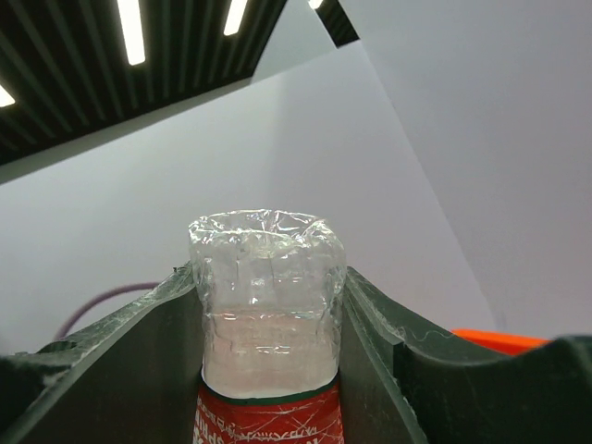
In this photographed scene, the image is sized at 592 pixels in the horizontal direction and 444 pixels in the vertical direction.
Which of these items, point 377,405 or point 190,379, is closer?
point 377,405

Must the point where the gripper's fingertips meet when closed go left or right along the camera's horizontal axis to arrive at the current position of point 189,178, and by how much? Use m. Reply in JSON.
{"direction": "left", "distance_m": 0.220}

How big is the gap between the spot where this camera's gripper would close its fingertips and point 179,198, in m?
0.739

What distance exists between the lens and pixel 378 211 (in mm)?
967

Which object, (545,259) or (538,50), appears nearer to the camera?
(538,50)

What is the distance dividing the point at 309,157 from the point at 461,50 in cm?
37.0

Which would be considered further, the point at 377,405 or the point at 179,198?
the point at 179,198

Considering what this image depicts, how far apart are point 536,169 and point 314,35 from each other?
2.269 feet

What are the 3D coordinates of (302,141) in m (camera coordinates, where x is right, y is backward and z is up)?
(0.013, -0.929, 0.187)

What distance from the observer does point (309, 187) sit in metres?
0.924

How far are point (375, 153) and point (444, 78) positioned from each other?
0.227 metres

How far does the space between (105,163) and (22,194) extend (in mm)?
169

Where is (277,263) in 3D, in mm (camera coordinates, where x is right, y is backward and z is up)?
(-6, -119, -12)

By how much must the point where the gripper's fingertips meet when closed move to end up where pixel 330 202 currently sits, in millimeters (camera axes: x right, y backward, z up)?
(89, -786, 64)

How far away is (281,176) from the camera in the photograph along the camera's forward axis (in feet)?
2.982

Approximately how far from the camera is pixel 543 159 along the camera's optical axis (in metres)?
0.715

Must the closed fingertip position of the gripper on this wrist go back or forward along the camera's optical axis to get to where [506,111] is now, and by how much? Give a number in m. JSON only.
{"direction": "forward", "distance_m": 0.586}

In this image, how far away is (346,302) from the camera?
0.115 meters

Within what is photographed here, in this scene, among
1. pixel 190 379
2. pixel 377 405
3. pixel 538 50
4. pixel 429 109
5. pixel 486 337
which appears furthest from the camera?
pixel 429 109

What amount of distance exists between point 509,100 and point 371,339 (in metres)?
0.766

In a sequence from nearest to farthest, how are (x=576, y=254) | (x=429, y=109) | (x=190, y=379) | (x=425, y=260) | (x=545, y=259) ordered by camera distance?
(x=190, y=379) → (x=576, y=254) → (x=545, y=259) → (x=429, y=109) → (x=425, y=260)

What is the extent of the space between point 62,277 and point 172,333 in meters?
0.810

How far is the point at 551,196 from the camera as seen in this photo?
0.733 metres

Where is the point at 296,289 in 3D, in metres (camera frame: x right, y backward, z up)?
(0.000, -0.118, -0.020)

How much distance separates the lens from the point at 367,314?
3.72 inches

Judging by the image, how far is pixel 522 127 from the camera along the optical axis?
722mm

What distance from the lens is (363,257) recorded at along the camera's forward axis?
3.106 ft
